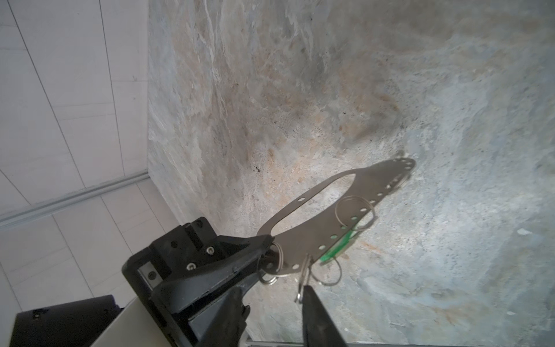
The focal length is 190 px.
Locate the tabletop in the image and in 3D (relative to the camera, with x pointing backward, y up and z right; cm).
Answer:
(300, 90), at (-24.3, 11.3, 4.0)

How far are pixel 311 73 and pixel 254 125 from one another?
0.391 feet

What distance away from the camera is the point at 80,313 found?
0.513 feet

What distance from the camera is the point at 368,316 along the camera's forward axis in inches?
11.69

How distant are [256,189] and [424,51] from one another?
10.96 inches

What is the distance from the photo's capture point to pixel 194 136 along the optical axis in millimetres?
447

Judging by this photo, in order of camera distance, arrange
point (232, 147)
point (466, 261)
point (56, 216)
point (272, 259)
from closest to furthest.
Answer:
1. point (272, 259)
2. point (466, 261)
3. point (232, 147)
4. point (56, 216)

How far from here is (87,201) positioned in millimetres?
698

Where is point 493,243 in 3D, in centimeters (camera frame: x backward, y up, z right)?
(-17.4, -4.7, 20.3)

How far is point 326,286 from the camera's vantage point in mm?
333

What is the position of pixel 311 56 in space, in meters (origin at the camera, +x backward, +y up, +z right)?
(-0.220, 0.138, 0.050)

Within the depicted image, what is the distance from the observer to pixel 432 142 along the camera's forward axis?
178mm

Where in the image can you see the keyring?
[314, 231]

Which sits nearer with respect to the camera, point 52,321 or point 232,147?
point 52,321

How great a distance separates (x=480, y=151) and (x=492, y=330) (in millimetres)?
176

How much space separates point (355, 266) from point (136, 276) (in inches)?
10.51

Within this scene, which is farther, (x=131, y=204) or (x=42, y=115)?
(x=131, y=204)

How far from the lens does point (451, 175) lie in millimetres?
177

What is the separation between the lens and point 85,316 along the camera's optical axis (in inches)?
6.18
